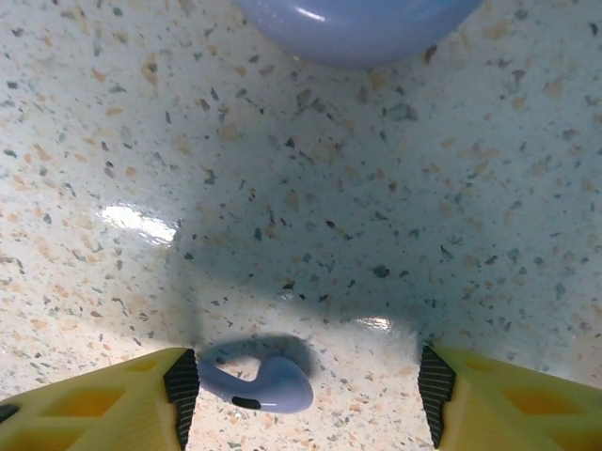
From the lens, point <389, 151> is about 0.08 m away.
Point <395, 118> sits 0.08 m from the camera.
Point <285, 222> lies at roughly 0.09 m from the camera.
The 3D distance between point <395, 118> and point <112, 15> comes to 0.06 m.
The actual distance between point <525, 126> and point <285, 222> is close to 0.05 m.
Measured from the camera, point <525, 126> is 0.07 m away.
